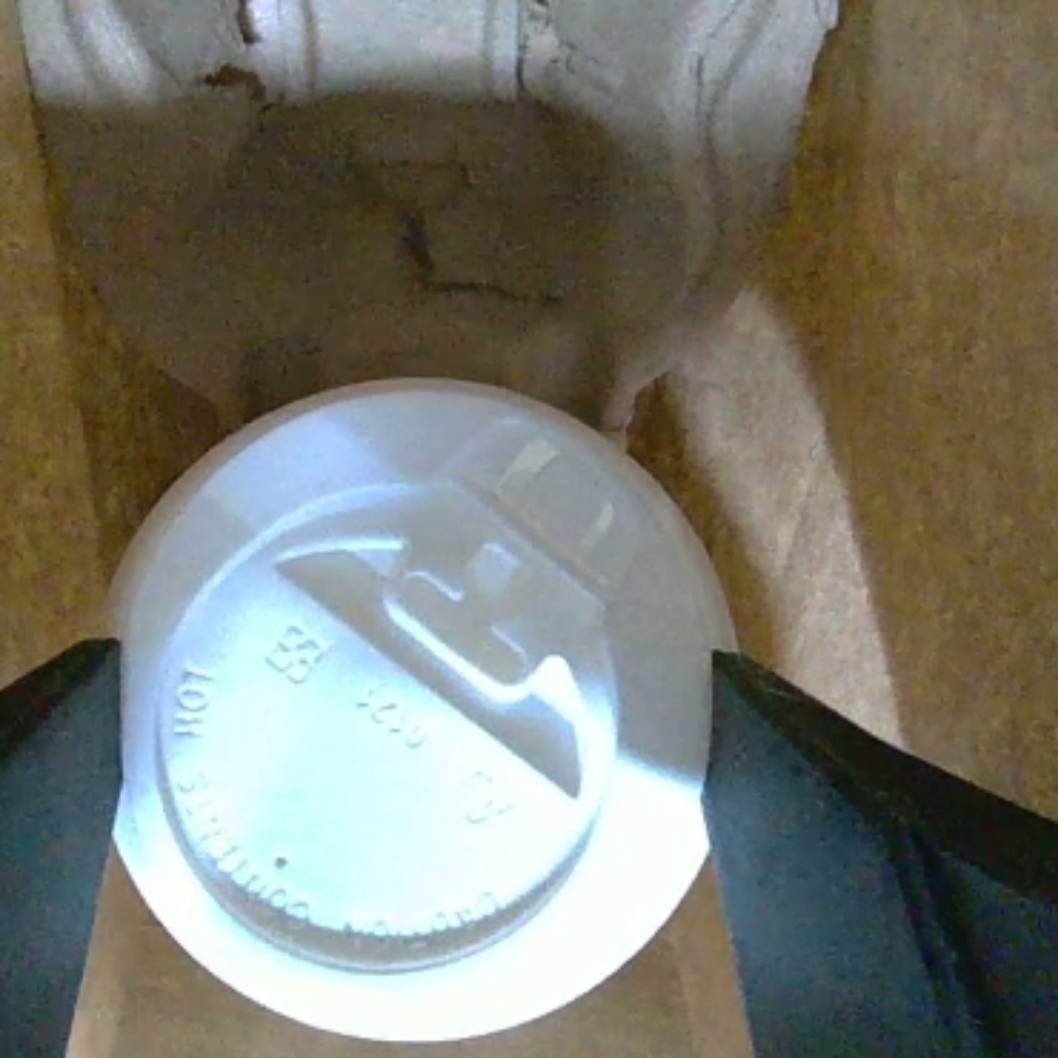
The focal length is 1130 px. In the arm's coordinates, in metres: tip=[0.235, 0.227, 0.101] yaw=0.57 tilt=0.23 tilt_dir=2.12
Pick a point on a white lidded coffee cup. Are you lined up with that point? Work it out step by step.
White lidded coffee cup: pixel (416, 710)
Where the gripper would land: (409, 675)
Offset right in the picture ≈ 0.001 m
Offset up in the picture ≈ 0.002 m
Picture right, in the arm's axes = (cos(yaw), sin(yaw)) = (cos(0.57), sin(0.57)) = (0.842, 0.540)
Picture up, in the arm's axes = (-sin(yaw), cos(yaw)) = (-0.540, 0.842)
Move = offset right × picture right + offset up × picture up = 0.001 × (0.842, 0.540) + 0.002 × (-0.540, 0.842) = (0.000, 0.002) m
Goal = tip + move = (0.235, 0.227) + (0.000, 0.002) = (0.235, 0.229) m
Distance to move = √(0.000² + 0.002²) = 0.002 m
Lined up (within 0.02 m)? 0.002 < 0.02, so yes
